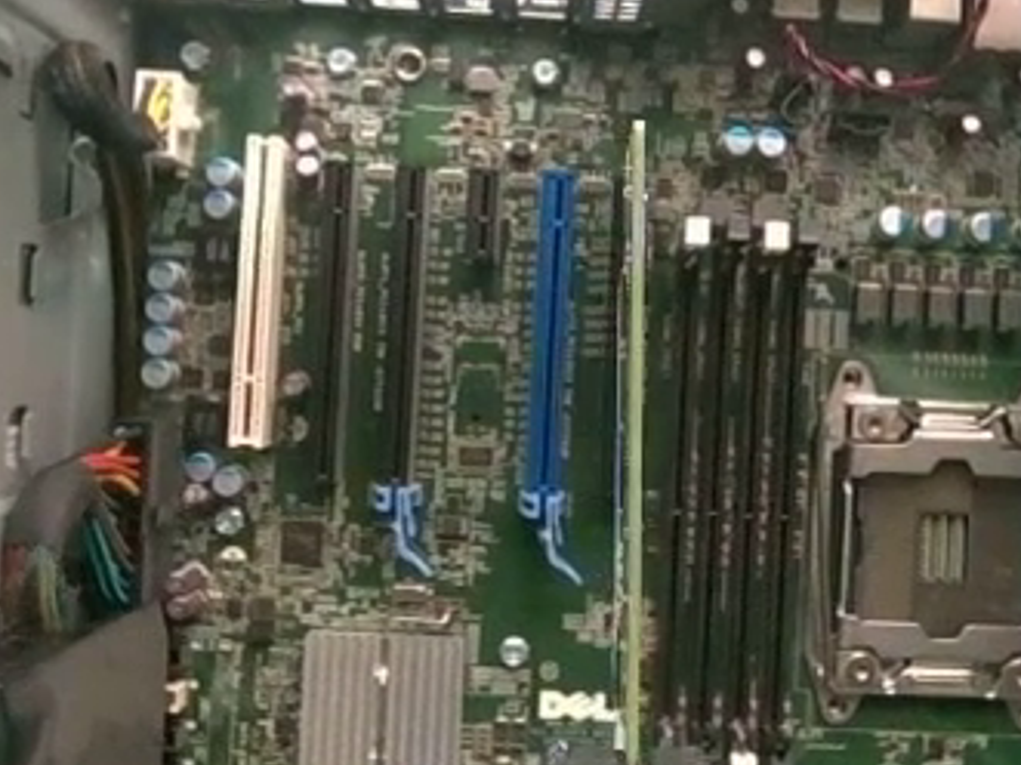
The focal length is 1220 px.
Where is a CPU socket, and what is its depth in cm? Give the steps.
Position in the image: (939, 556)
Opposite edges: (940, 696), (949, 403)
Size in pixels = sqrt((949 - 940)^2 + (696 - 403)^2) = 293 px
Physical size: about 8.3 cm
Distance = focal length * physical size / size in pixels = 1220 * 8.3 / 293 = 34.6 cm
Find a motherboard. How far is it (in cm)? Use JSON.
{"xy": [763, 417], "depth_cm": 34.7}
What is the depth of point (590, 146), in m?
0.350
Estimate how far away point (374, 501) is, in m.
0.336
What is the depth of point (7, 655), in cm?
24.8
